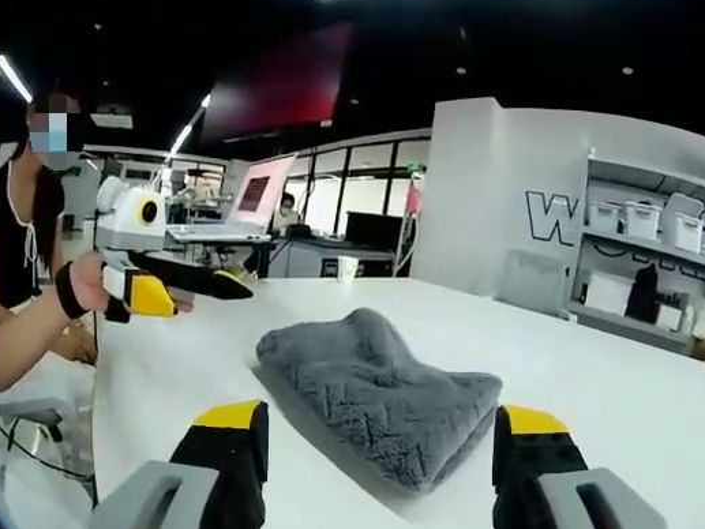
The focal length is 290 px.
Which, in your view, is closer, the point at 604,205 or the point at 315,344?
the point at 315,344

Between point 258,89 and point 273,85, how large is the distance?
0.066 m

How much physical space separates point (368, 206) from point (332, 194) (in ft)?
3.039

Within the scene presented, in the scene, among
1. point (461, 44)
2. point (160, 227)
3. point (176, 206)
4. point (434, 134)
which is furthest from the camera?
point (176, 206)

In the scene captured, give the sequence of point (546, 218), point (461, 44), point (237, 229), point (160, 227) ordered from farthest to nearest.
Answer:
point (546, 218), point (461, 44), point (237, 229), point (160, 227)

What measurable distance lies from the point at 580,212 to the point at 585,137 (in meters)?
1.130

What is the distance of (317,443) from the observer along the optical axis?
21.4cm

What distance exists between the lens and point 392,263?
3.027 metres

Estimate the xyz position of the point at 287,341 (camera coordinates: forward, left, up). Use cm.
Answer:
(30.3, 7.3, -8.4)

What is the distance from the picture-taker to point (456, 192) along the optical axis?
2.626m

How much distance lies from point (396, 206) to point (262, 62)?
334.5 centimetres

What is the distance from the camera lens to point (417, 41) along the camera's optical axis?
2001 mm

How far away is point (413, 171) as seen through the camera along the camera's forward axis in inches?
143.78

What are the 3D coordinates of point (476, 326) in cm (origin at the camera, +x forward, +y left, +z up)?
(65.1, -30.4, -15.2)

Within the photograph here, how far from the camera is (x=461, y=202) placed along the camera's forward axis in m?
2.586

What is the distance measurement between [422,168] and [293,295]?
3341 millimetres

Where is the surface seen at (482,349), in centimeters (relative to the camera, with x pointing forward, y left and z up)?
(49.2, -24.5, -16.2)

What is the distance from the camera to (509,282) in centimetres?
179.0

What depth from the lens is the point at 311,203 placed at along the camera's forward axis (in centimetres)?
527.6

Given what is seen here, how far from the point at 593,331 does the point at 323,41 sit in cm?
124.6

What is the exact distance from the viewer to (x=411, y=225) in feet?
9.539

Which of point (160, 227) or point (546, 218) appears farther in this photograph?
point (546, 218)

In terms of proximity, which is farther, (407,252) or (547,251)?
(407,252)
